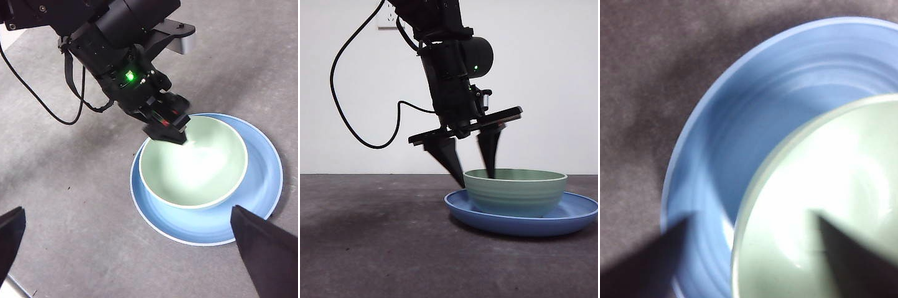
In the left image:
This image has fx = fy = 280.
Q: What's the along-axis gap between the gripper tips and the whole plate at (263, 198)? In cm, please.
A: around 20.5 centimeters
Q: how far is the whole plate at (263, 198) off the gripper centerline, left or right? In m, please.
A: right: 0.172 meters
